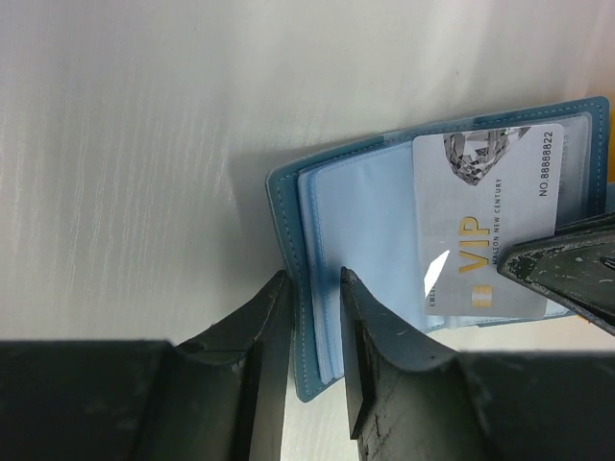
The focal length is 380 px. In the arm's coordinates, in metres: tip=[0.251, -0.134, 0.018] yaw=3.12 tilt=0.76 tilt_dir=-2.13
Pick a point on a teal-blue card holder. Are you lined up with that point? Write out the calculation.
Teal-blue card holder: pixel (288, 202)
Going straight down, the gripper lands at: (314, 279)
Error right in the picture ≈ -0.012 m
Error up in the picture ≈ 0.033 m
Picture right, in the arm's axes = (cos(yaw), sin(yaw)) = (cos(3.12), sin(3.12)) = (-1.000, 0.022)
Picture up, in the arm's axes = (-sin(yaw), cos(yaw)) = (-0.022, -1.000)
Move = error right × picture right + error up × picture up = -0.012 × (-1.000, 0.022) + 0.033 × (-0.022, -1.000) = (0.011, -0.033) m
New position = tip + move = (0.251, -0.134) + (0.011, -0.033) = (0.262, -0.167) m
Length of the move = √(0.011² + (-0.033)²) = 0.035 m
Lined up (within 0.02 m)? 0.035 ≥ 0.02, so no
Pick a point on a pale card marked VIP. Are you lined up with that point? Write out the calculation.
Pale card marked VIP: pixel (490, 221)
Going straight down, the gripper lands at: (314, 279)
Error right in the picture ≈ 0.072 m
Error up in the picture ≈ 0.021 m
Picture right, in the arm's axes = (cos(yaw), sin(yaw)) = (cos(3.12), sin(3.12)) = (-1.000, 0.022)
Picture up, in the arm's axes = (-sin(yaw), cos(yaw)) = (-0.022, -1.000)
Move = error right × picture right + error up × picture up = 0.072 × (-1.000, 0.022) + 0.021 × (-0.022, -1.000) = (-0.072, -0.019) m
New position = tip + move = (0.251, -0.134) + (-0.072, -0.019) = (0.179, -0.153) m
Length of the move = √((-0.072)² + (-0.019)²) = 0.074 m
Lined up (within 0.02 m)? 0.074 ≥ 0.02, so no
